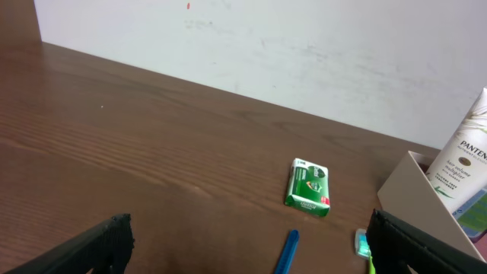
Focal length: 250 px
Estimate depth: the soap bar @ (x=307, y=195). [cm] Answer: 33.1 centimeters.
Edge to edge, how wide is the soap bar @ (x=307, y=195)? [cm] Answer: 5.5 centimeters.
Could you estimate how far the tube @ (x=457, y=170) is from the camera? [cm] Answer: 29.4 centimeters.
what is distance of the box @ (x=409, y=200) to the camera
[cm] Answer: 32.5 centimeters.
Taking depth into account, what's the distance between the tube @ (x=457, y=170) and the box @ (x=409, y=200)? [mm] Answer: 65 millimeters.
